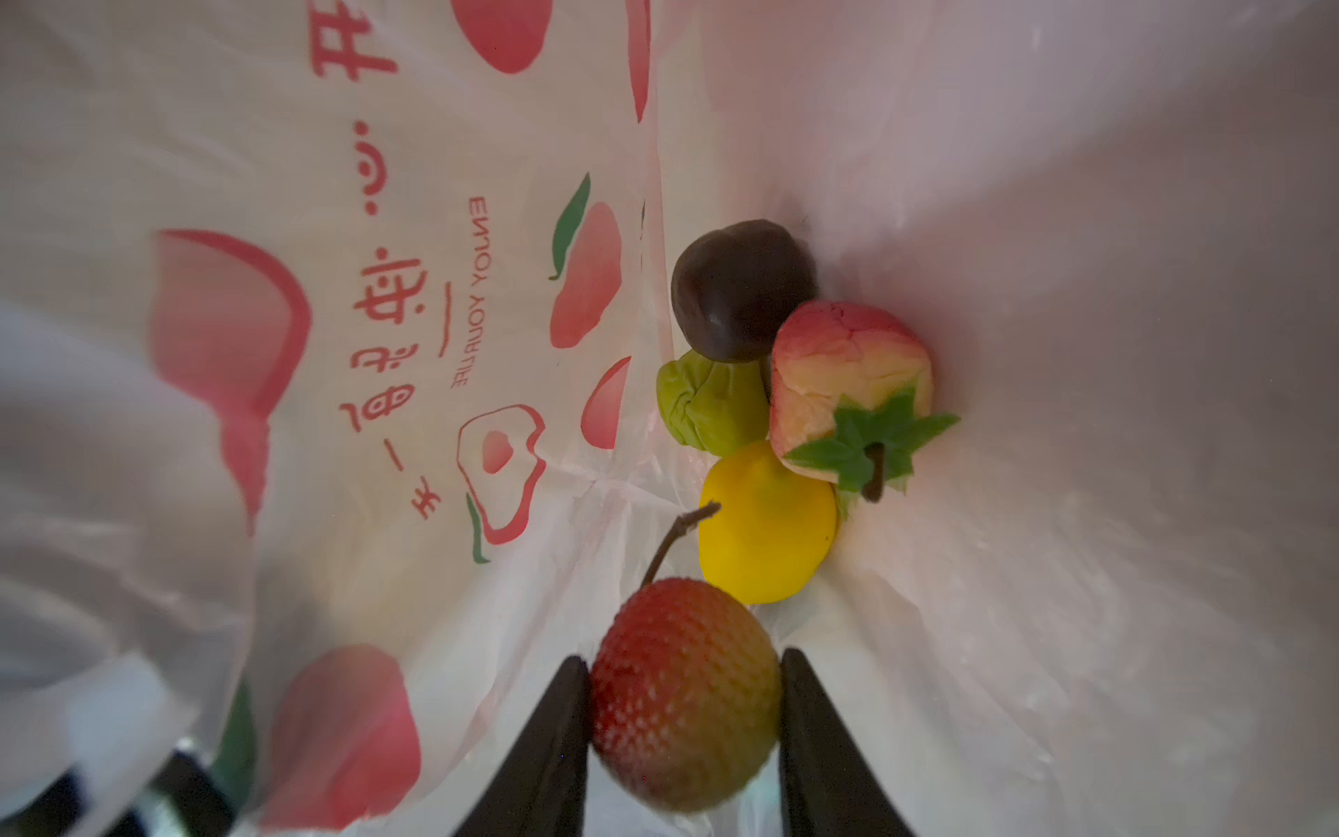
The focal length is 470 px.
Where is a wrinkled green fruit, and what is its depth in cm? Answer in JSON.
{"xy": [713, 402], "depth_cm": 24.5}
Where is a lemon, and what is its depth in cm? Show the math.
Pixel: (764, 542)
Edge pixels: (704, 488), (817, 565)
Size in the image = sqrt((817 - 704)^2 + (565 - 488)^2) = 137 px
Physical size ≈ 5.9 cm
Depth = focal length * physical size / size in the image = 470 * 5.9 / 137 = 20.2 cm
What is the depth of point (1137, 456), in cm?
9.2
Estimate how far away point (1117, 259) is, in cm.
9.0
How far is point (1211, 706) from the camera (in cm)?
8.6
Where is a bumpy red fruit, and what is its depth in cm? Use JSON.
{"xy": [685, 672], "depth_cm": 7.8}
